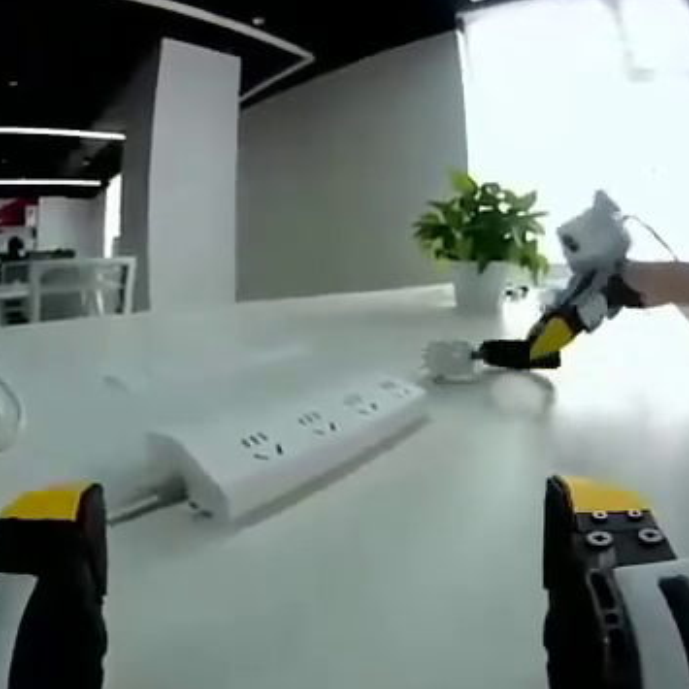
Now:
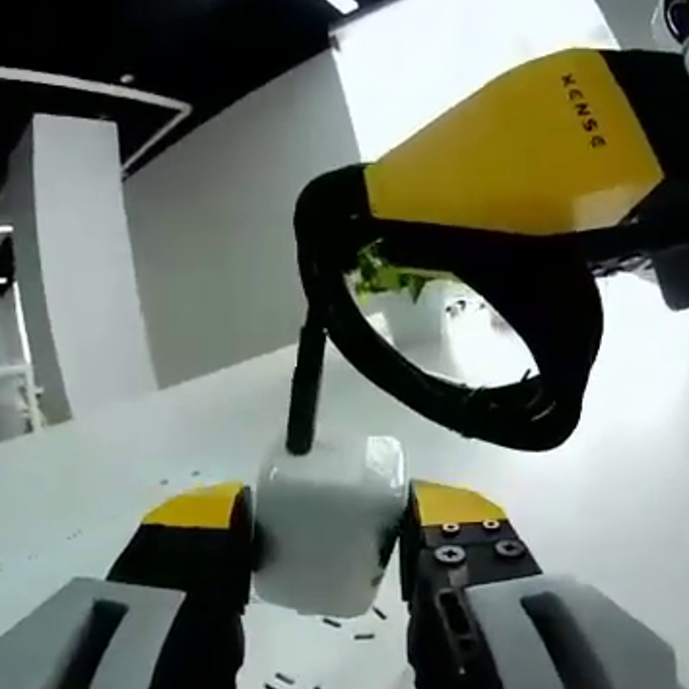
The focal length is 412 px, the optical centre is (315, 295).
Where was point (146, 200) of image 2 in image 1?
[259, 132]
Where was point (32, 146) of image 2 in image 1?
[157, 66]
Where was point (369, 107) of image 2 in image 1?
[485, 93]
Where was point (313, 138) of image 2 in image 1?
[427, 106]
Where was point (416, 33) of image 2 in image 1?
[538, 33]
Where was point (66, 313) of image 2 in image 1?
[165, 222]
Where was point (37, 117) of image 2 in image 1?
[166, 41]
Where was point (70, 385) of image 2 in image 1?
[155, 285]
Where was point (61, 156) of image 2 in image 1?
[183, 79]
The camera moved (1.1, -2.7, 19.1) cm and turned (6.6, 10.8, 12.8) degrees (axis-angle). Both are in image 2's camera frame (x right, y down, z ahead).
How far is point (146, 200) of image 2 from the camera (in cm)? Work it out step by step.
Match in image 1: (259, 132)
Lens distortion: too large to triangulate
Depth by eye ≈ 334.1 cm
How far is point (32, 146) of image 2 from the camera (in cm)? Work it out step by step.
Match in image 1: (157, 66)
Lens distortion: too large to triangulate
Depth by eye ≈ 220.3 cm
